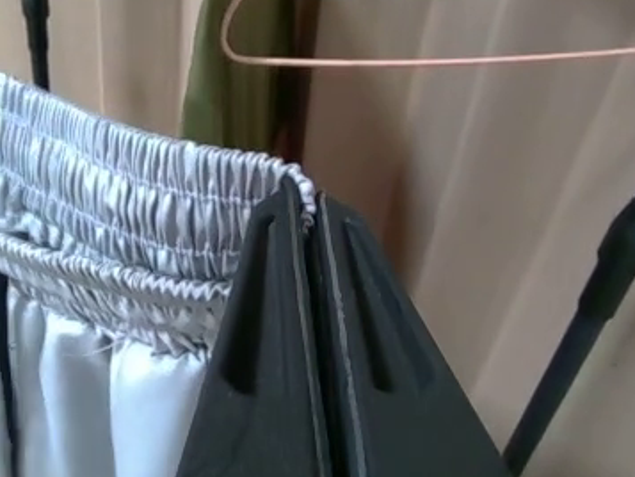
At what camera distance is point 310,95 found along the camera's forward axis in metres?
0.701

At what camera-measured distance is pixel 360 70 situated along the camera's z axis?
0.658m

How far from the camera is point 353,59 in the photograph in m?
0.655

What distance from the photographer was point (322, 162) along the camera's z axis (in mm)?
743

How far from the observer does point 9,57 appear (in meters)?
0.896

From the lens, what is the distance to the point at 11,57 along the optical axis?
89.3 cm

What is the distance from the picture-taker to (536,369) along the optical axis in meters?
0.691

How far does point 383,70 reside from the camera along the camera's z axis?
2.120ft
